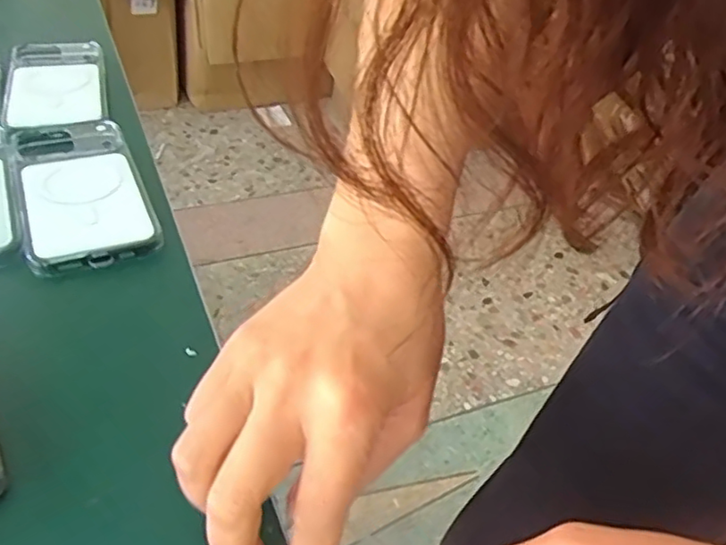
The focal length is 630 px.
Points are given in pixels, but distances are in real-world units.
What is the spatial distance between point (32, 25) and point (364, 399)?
2.575 ft

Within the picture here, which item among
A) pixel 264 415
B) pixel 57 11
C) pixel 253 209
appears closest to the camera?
pixel 264 415

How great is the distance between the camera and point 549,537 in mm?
201

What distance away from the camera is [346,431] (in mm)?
211

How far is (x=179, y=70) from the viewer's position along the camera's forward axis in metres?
2.004

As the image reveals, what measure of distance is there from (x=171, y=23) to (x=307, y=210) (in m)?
0.750

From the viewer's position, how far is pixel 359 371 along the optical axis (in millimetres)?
216

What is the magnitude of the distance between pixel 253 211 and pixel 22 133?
4.076ft

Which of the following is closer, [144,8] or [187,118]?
[144,8]

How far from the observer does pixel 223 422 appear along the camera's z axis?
8.64 inches

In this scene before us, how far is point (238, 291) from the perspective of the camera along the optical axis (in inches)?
57.28

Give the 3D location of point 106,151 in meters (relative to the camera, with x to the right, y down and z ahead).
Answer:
(-0.191, -0.090, 0.457)

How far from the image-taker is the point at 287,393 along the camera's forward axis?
21.6 centimetres

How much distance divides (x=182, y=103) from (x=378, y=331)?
6.564 feet

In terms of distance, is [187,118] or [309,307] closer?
[309,307]

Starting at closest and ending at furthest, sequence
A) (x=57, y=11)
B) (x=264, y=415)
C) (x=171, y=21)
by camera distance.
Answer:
(x=264, y=415) → (x=57, y=11) → (x=171, y=21)

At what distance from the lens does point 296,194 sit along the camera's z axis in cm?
178.3

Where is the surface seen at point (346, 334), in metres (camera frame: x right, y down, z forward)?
(-0.006, 0.022, 0.227)

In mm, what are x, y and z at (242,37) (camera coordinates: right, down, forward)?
(-367, -713, 1891)

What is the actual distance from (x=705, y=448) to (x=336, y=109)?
197.7 cm

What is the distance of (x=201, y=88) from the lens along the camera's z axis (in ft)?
6.462

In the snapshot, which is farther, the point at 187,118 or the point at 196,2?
the point at 187,118

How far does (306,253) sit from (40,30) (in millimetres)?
889
